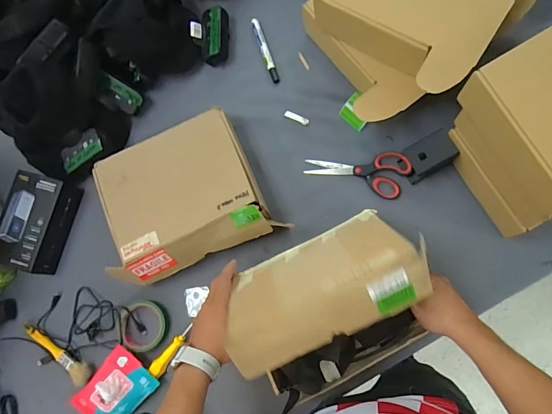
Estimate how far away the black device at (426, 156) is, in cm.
63.5
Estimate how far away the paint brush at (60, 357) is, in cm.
68.2
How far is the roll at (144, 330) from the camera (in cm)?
67.4
